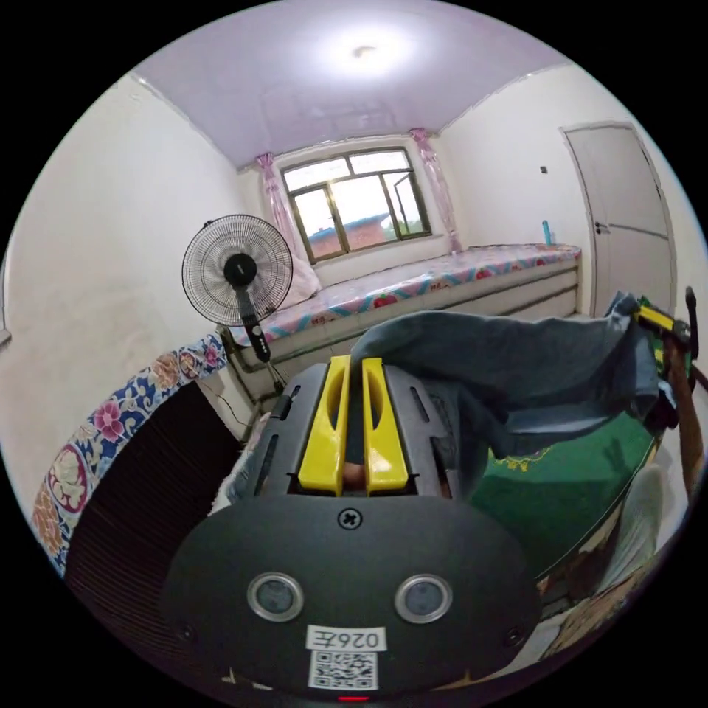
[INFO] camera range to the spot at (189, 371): 0.91 m
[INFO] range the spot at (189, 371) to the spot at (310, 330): 0.94 m
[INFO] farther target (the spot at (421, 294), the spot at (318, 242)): The spot at (318, 242)
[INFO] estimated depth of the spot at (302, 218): 3.36 m
